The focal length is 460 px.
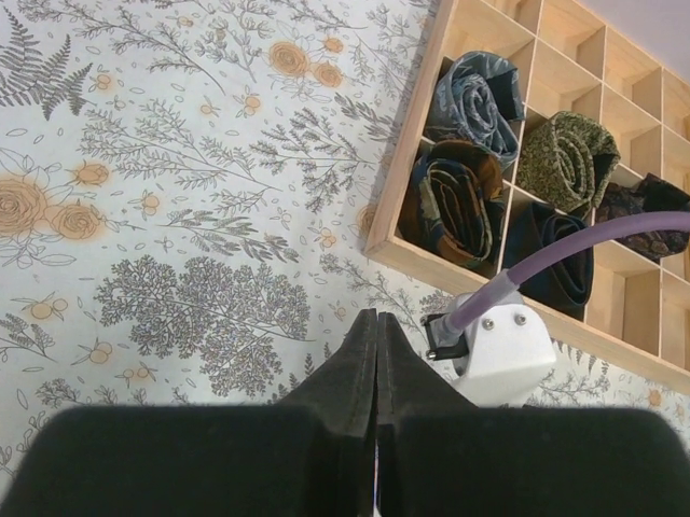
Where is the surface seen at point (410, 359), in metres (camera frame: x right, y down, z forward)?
(0.015, 0.022, 0.102)

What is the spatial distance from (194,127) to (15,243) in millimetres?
156

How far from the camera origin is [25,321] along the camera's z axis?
324 millimetres

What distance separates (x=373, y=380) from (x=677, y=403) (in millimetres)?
595

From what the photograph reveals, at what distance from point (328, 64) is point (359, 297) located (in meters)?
0.240

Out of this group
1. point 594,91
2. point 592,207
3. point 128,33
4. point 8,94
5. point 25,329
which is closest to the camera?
point 25,329

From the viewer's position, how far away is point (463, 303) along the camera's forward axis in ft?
0.764

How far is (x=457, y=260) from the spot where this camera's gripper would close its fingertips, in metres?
0.251

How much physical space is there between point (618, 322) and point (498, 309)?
0.374 meters

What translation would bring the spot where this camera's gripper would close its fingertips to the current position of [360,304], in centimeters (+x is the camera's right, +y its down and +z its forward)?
(0.3, 2.0, 26.1)

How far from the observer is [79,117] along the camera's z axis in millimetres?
373

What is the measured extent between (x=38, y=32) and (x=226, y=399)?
0.319 meters

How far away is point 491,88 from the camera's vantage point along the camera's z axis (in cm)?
46.9

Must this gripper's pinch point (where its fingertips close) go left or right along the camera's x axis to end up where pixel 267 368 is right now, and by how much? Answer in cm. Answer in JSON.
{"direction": "left", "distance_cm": 7.1}

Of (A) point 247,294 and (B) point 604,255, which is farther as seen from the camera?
(B) point 604,255

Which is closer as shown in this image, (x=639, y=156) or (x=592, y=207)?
(x=592, y=207)

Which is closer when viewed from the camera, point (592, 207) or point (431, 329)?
point (431, 329)

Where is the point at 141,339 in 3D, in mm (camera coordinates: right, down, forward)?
(-144, 58, 343)

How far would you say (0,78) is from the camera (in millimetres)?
363

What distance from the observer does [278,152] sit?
42.4 centimetres

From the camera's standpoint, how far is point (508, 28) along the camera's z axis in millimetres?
528

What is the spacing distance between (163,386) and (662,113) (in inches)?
26.41

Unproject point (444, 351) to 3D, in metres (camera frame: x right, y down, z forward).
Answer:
(0.051, 0.047, 0.230)

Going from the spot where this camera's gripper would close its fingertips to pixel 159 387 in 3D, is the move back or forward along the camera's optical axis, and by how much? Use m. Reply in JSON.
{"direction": "forward", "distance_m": 0.190}

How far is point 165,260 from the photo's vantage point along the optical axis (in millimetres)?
365

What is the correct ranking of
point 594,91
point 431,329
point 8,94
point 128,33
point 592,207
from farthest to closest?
1. point 594,91
2. point 592,207
3. point 128,33
4. point 8,94
5. point 431,329

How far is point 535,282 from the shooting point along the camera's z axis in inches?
16.57
